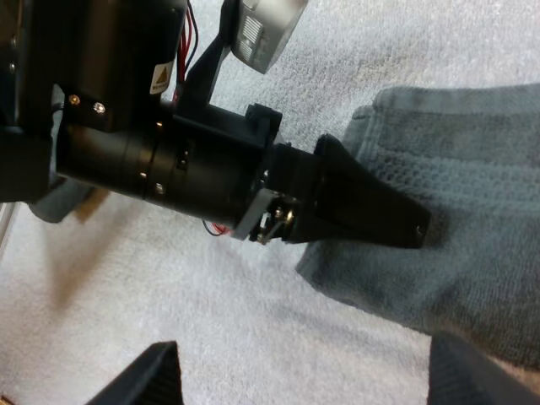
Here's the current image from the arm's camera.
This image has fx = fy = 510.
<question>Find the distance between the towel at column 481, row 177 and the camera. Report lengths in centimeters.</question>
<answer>30.8 cm</answer>
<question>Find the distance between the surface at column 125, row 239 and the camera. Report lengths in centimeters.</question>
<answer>47.4 cm</answer>
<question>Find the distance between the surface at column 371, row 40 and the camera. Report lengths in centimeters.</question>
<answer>36.9 cm</answer>
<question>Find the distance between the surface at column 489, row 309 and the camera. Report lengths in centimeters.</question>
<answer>29.1 cm</answer>
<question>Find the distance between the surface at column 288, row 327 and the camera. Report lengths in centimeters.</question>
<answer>36.2 cm</answer>
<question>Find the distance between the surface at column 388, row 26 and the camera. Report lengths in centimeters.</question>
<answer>36.3 cm</answer>
